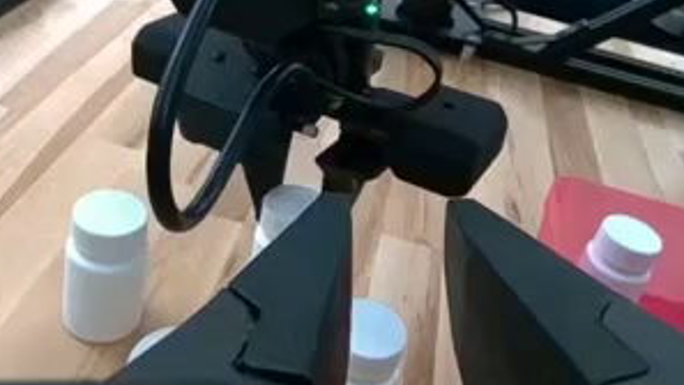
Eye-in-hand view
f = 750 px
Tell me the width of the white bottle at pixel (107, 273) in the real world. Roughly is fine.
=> about 38 millimeters
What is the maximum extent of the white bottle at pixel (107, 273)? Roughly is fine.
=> about 78 millimeters
